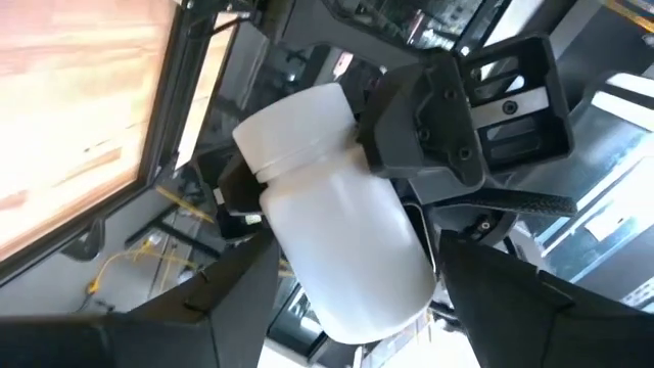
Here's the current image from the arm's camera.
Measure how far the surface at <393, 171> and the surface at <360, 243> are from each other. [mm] 23 mm
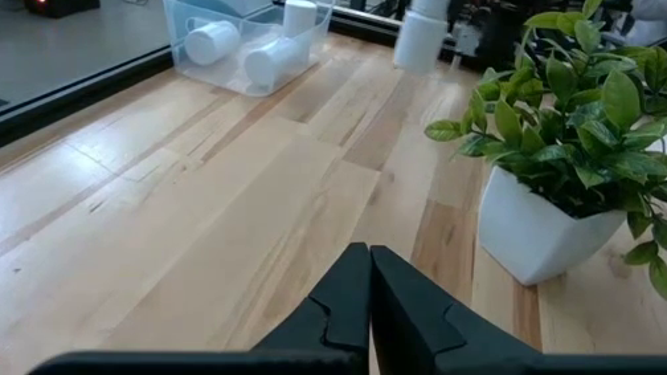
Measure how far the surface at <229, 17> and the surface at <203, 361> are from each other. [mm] 481 mm
